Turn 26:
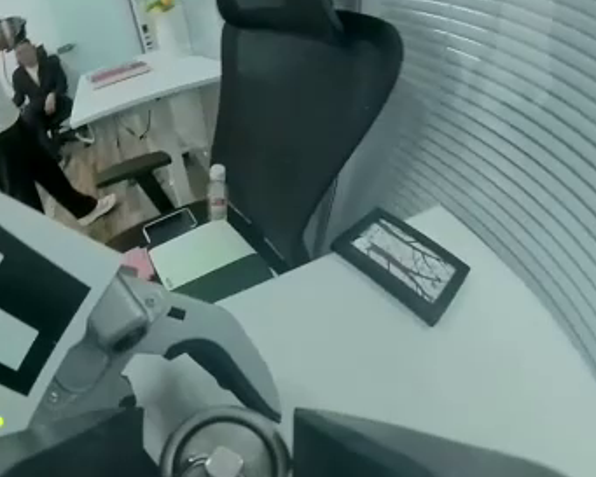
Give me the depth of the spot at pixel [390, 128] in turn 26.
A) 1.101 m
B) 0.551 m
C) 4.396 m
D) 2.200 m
B) 0.551 m

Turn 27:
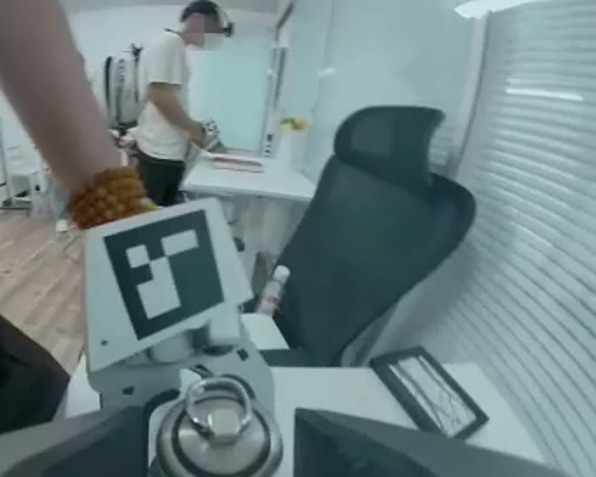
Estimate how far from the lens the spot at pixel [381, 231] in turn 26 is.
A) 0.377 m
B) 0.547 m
A) 0.377 m

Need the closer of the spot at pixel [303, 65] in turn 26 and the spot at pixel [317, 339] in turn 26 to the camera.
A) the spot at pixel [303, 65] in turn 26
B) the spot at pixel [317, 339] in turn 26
B) the spot at pixel [317, 339] in turn 26

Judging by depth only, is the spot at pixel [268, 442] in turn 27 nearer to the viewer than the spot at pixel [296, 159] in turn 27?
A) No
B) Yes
B) Yes

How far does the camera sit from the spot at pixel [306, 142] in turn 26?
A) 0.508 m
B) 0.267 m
A) 0.508 m

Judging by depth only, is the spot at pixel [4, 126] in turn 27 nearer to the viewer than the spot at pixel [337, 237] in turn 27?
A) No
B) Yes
A) No

